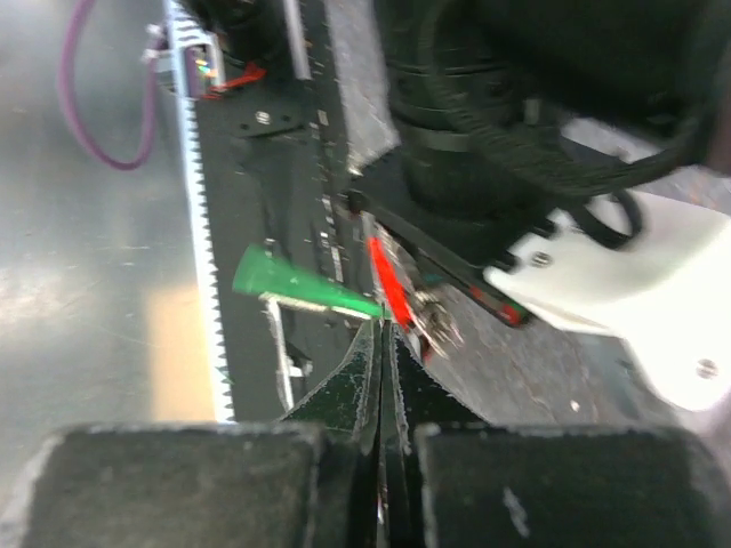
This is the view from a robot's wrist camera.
Q1. Depth estimate for the surface at (457, 185), please. Give it in cm.
A1. Maybe 16.0 centimetres.

Q2. The surface at (414, 46) — depth (cm)?
A2. 12.8 centimetres or so.

Q3. how about the surface at (681, 240), is it farther than 6 centimetres from the camera
(yes/no)
A3. Yes

